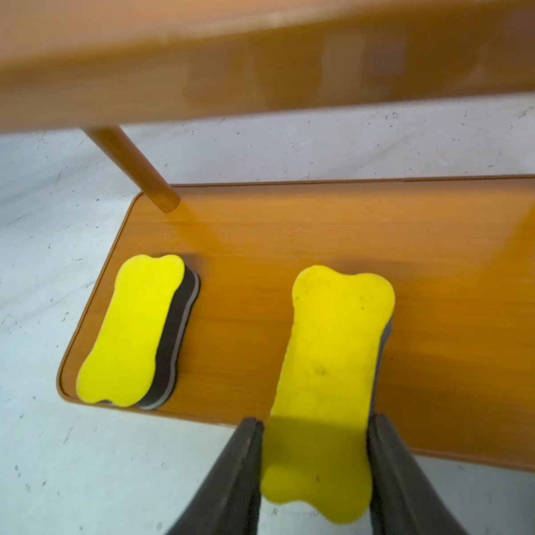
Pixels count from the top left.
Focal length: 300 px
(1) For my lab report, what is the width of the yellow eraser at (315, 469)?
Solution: about 2.9 cm
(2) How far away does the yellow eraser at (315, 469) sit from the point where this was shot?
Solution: about 8.3 cm
